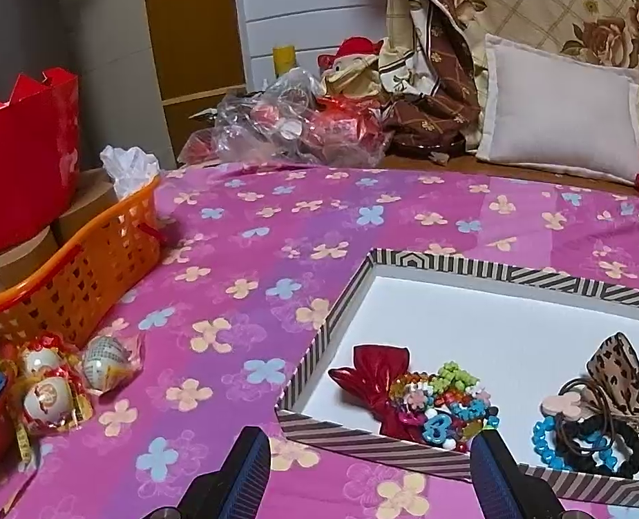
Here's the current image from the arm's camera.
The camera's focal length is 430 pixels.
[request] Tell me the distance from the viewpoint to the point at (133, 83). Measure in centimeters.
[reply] 136.4
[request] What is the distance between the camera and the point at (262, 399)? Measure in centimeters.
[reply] 34.0
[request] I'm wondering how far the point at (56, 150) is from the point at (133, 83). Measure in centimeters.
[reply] 113.8
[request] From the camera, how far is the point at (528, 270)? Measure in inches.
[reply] 15.3
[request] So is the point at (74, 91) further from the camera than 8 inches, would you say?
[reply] Yes
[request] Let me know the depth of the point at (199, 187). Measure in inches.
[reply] 30.3
